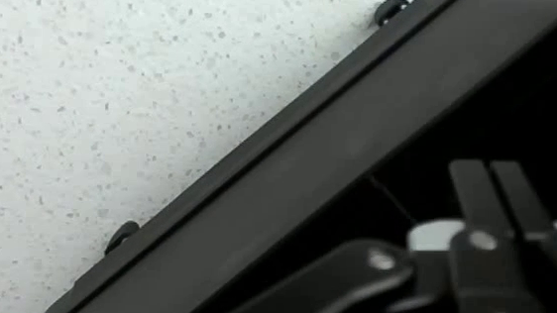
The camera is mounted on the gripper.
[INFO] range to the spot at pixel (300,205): 23.4 centimetres
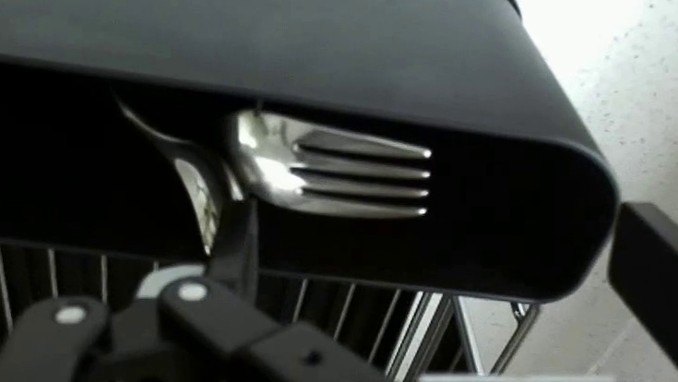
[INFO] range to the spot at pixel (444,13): 21.7 centimetres
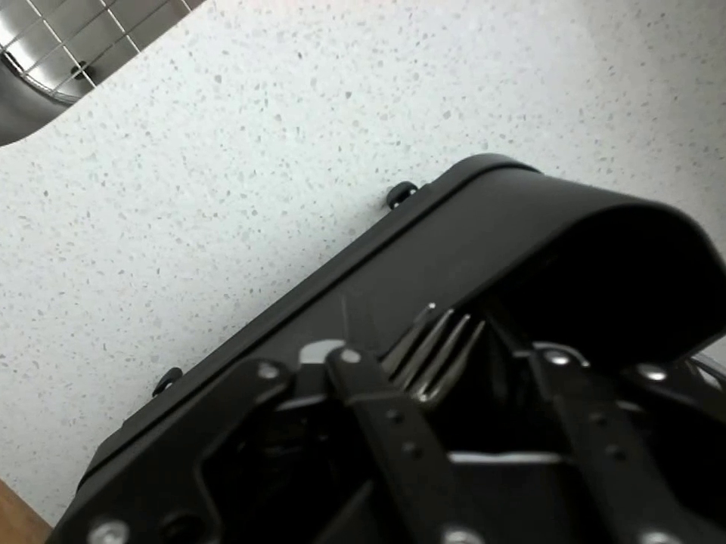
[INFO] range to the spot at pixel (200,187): 33.3 centimetres
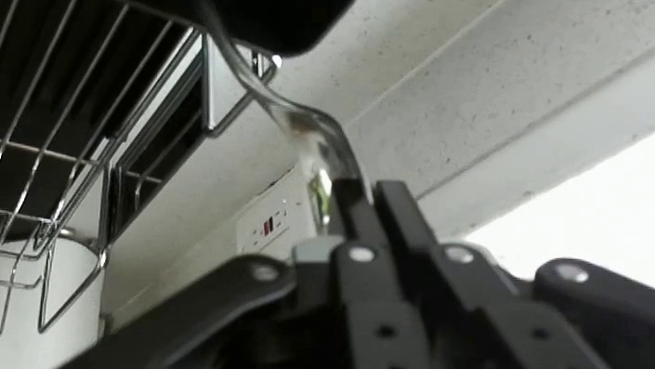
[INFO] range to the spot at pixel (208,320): 10.5 centimetres
